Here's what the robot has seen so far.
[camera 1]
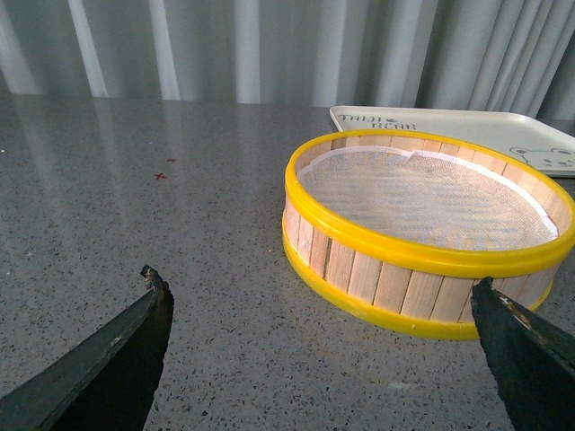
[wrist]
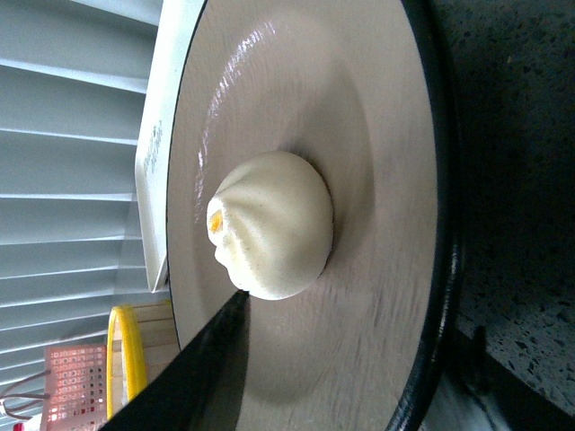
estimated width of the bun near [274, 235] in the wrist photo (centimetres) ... 4.5
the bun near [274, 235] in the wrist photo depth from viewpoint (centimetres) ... 12.1
